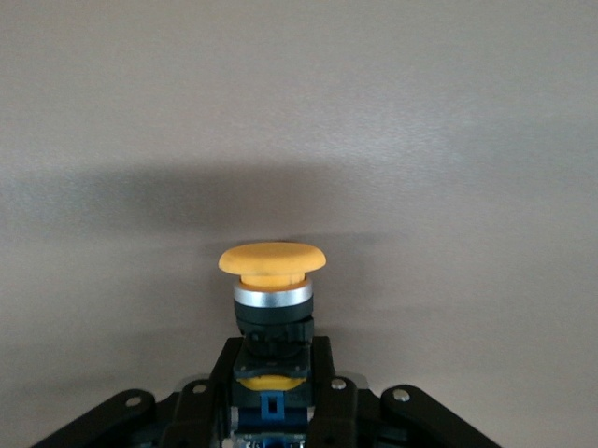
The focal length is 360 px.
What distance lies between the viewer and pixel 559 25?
14.6cm

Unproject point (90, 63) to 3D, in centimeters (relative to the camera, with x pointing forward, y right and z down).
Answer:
(14.4, -8.5, -6.6)

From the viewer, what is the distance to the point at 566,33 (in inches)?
5.75

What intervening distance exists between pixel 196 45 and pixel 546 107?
14.6cm

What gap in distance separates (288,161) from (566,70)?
0.121m

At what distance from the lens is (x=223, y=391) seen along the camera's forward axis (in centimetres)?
12.2

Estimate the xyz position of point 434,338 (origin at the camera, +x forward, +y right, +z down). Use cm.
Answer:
(16.3, 6.0, 5.1)

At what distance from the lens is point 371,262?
0.157 metres

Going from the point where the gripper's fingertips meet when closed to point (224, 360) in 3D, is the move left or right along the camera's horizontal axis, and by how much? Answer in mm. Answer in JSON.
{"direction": "left", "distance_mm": 19}

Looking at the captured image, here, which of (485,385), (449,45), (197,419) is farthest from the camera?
(485,385)

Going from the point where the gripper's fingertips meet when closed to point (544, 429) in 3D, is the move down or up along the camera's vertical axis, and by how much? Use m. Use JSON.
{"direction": "down", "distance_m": 0.037}

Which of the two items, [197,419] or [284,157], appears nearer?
[197,419]

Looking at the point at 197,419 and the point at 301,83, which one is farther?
the point at 301,83

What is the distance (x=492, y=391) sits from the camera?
167 mm

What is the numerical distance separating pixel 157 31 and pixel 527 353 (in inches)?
8.36

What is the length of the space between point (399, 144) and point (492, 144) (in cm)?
4.0

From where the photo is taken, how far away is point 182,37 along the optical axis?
0.471 ft

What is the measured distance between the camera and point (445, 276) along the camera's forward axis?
0.521 feet

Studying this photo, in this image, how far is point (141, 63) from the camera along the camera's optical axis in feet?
0.474

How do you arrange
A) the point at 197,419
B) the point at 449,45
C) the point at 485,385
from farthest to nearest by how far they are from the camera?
the point at 485,385, the point at 449,45, the point at 197,419

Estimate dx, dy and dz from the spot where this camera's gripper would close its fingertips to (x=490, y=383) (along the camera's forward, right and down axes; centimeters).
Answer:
(0.2, 9.8, 1.3)

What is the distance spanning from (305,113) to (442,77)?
5.8 cm

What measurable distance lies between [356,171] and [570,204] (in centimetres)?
9.5

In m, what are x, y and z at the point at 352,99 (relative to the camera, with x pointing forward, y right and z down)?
(0.148, 0.021, -0.052)

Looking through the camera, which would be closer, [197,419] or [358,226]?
[197,419]

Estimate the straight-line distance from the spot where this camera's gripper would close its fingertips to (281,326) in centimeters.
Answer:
5.0

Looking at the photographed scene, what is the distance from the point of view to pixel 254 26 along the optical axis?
14.4 cm
